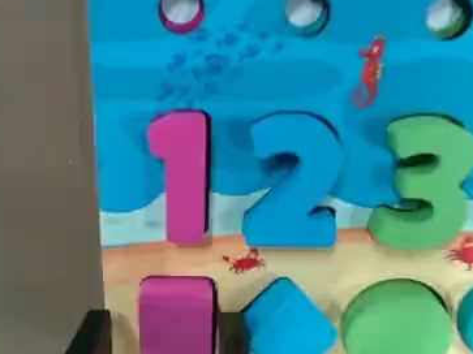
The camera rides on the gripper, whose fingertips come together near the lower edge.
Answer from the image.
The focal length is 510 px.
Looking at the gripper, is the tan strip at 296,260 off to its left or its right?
Right.
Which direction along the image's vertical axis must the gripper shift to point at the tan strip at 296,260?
Up.
